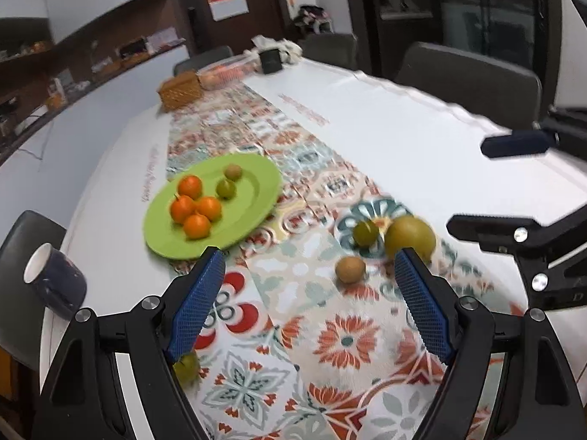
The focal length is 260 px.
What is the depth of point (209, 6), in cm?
187.0
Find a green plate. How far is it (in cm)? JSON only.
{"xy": [259, 186], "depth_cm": 36.6}
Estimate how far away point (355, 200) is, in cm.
32.5
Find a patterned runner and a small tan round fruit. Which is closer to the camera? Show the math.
Patterned runner: pixel (304, 360), depth ≈ 18.3 cm
Small tan round fruit: pixel (349, 267), depth ≈ 22.6 cm
Compare the depths: 18.3 < 22.6
Answer: patterned runner
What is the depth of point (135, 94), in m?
1.602
